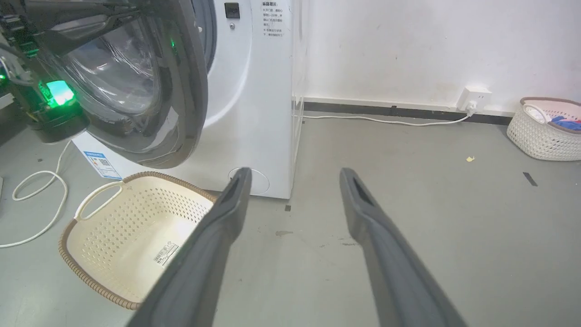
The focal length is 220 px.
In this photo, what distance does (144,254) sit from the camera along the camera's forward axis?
1.790 feet

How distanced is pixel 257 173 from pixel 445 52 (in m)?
0.825

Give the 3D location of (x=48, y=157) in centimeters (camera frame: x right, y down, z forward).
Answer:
(-94.3, -2.0, 82.3)

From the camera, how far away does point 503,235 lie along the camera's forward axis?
58.3 centimetres

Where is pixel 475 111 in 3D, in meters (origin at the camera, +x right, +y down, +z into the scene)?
(0.755, -0.211, 0.884)

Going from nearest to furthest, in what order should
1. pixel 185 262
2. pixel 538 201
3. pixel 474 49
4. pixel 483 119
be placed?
pixel 185 262 < pixel 538 201 < pixel 474 49 < pixel 483 119

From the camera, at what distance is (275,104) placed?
432 mm

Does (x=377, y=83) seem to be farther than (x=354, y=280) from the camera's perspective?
Yes

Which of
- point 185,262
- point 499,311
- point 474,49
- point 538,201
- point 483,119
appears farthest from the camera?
point 483,119

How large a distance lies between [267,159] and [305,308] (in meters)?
0.338

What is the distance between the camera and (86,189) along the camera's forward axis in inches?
27.68

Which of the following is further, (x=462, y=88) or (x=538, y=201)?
(x=462, y=88)

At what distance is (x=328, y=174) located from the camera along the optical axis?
2.474ft

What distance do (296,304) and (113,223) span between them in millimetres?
469

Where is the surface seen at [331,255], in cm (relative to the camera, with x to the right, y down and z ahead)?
(10.4, 23.3, 55.5)

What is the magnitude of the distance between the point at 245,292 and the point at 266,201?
24.8 cm

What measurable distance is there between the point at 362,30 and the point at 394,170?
1.694 ft

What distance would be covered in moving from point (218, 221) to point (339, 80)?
3.127ft

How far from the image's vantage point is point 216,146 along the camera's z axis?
534mm

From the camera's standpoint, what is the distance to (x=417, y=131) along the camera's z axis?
92.4 cm

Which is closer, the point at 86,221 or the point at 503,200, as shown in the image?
the point at 86,221

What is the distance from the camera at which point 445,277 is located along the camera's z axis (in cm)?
51.1

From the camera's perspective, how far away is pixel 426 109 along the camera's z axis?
3.095ft
